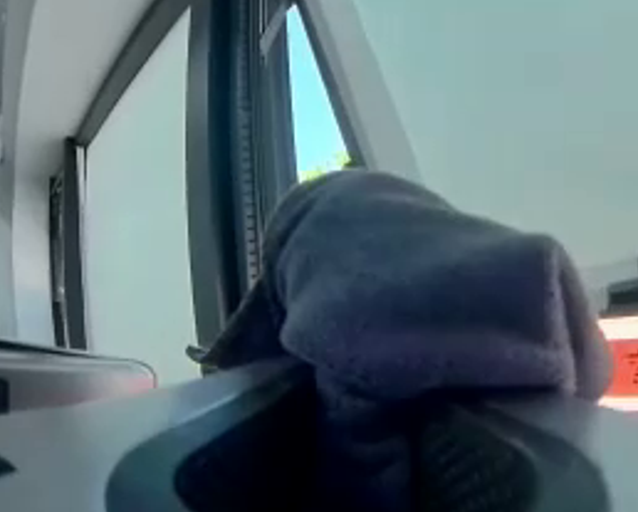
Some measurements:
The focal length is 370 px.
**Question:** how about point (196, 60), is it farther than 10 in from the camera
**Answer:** Yes

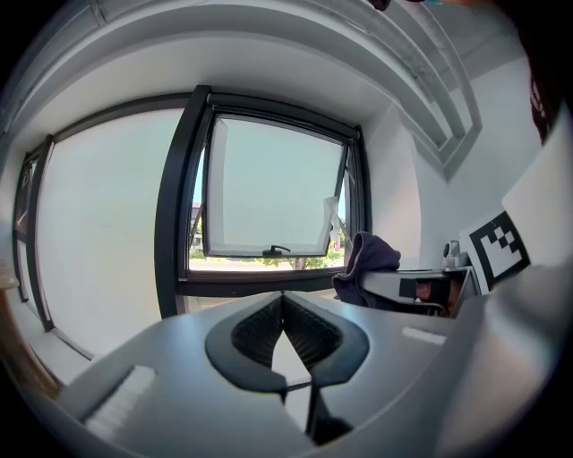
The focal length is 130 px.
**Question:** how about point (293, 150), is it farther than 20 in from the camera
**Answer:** Yes

